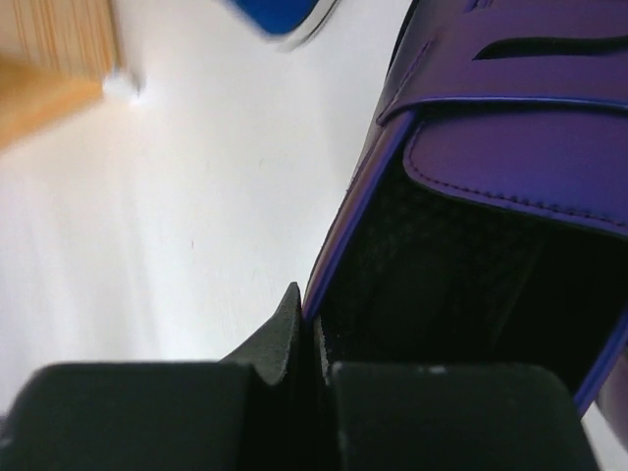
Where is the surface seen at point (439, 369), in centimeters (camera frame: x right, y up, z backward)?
(1.1, -1.2, -3.4)

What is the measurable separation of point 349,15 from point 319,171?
0.130 metres

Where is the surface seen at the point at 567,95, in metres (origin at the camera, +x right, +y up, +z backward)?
(0.056, 0.031, -0.083)

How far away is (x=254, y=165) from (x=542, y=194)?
1.008 ft

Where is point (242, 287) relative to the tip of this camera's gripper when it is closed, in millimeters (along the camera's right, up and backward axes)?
(-68, -30, -235)

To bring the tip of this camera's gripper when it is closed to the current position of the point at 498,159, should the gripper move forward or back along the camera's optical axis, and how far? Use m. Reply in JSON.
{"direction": "back", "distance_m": 0.060}

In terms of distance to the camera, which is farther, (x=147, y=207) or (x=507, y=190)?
(x=147, y=207)

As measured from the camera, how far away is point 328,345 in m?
0.085

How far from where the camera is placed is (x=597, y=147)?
8.3 cm

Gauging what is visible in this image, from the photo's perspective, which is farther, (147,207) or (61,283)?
(61,283)

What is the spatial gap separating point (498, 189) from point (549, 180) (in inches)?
0.42

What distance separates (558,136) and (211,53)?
0.371 meters

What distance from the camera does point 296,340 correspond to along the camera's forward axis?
0.091 metres

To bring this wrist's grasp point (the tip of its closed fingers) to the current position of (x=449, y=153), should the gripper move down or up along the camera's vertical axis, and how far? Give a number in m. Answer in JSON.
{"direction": "up", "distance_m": 0.041}

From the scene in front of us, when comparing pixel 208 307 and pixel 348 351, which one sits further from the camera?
pixel 208 307

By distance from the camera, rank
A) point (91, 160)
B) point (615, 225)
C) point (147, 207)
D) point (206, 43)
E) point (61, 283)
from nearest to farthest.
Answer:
point (615, 225) → point (206, 43) → point (147, 207) → point (91, 160) → point (61, 283)

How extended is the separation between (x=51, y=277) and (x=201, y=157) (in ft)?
1.068

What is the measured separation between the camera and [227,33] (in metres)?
0.371

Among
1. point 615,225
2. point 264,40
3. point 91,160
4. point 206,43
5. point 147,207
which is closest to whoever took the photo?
point 615,225

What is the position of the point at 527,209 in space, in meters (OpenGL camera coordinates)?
(0.048, 0.006, -0.085)

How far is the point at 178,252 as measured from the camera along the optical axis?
422 millimetres

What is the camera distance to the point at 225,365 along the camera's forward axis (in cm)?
3.4

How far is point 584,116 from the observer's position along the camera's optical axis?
0.085 metres

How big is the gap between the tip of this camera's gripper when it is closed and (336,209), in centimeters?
18.9

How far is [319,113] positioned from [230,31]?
0.430 ft

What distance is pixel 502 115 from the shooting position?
91 millimetres

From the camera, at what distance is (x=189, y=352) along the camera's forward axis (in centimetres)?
42.4
